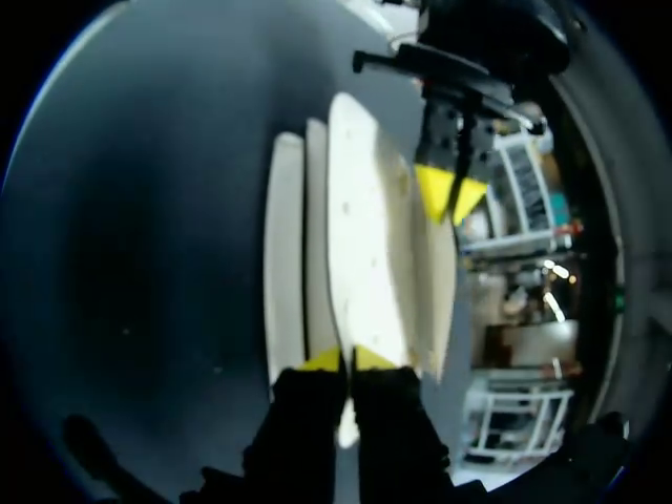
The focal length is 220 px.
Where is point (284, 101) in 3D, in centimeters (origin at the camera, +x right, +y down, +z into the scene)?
(-5.2, -13.6, 14.9)

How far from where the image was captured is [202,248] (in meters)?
0.100

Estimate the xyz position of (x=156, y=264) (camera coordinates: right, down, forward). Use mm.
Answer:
(-92, 1, 80)

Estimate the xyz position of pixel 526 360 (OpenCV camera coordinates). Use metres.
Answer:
(3.156, 1.741, 2.657)

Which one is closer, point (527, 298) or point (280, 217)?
point (280, 217)

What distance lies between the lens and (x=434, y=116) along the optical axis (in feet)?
0.358

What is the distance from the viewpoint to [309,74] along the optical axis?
0.577 ft

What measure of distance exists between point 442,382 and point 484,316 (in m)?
3.885

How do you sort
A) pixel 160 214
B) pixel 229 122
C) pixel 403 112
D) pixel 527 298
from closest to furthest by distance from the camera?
pixel 160 214, pixel 229 122, pixel 403 112, pixel 527 298

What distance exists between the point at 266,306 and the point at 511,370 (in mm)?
3525

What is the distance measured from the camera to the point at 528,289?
9.064ft

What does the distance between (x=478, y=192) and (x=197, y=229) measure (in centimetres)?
17.3

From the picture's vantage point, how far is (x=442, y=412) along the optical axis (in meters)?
0.309

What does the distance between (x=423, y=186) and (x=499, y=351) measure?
170.72 inches

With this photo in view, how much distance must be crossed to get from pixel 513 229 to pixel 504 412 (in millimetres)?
2824

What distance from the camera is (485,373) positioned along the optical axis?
2.547 metres

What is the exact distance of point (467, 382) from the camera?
17.40 inches

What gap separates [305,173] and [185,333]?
128 mm

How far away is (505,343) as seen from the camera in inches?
122.41

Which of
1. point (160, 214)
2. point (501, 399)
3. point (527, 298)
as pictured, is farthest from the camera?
point (527, 298)

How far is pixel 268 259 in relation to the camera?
4.93 inches

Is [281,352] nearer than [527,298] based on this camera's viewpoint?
Yes

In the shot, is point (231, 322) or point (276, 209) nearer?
point (231, 322)
